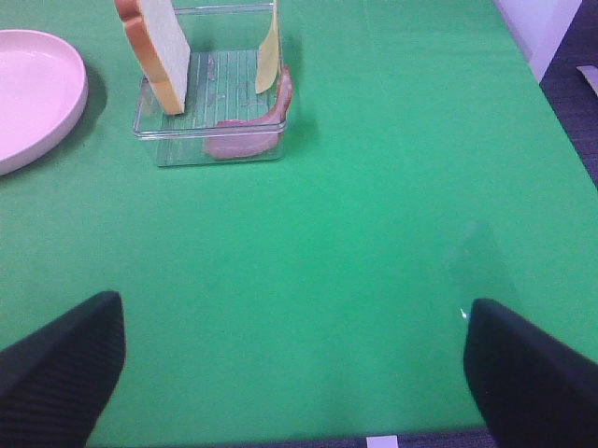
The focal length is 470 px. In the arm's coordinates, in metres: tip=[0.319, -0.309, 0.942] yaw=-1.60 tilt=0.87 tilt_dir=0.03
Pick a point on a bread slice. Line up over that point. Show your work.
Bread slice: at (152, 28)
Where the gripper would land: (313, 413)
Gap right in the picture ≈ -0.133 m
Gap up in the picture ≈ 0.308 m
Picture right, in the arm's axes = (cos(yaw), sin(yaw)) = (cos(-1.60), sin(-1.60)) = (-0.029, -1.000)
Picture up, in the arm's axes = (-sin(yaw), cos(yaw)) = (1.000, -0.029)
Move = gap right × picture right + gap up × picture up = -0.133 × (-0.029, -1.000) + 0.308 × (1.000, -0.029) = (0.312, 0.124) m
Goal = tip + move = (0.319, -0.309) + (0.312, 0.124) = (0.631, -0.185) m
Distance to move = √(0.312² + 0.124²) = 0.336 m
Lined up before moving (within 0.02 m)? 0.336 ≥ 0.02, so no
